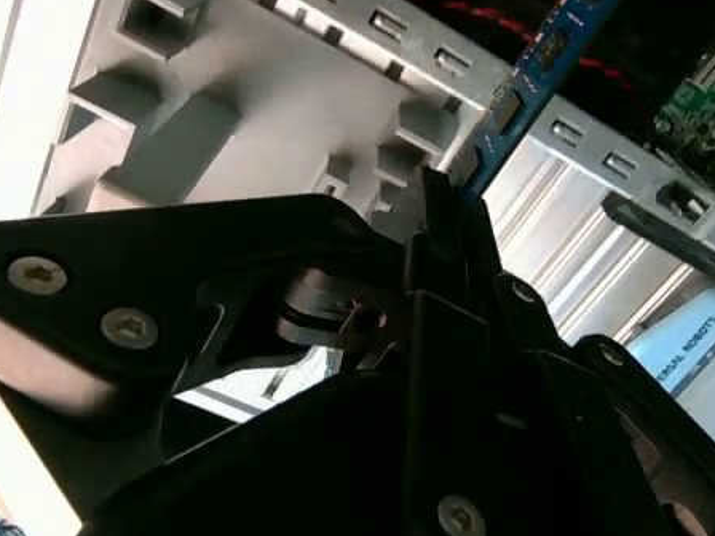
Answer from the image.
From the lens, the spot at pixel column 380, row 378 is about 9.0 centimeters away.
Of the spot at pixel column 292, row 514 and the spot at pixel column 438, row 98, the more remote from the camera is the spot at pixel column 438, row 98.
The spot at pixel column 268, row 262 has a depth from the camera of 10.2 centimeters.
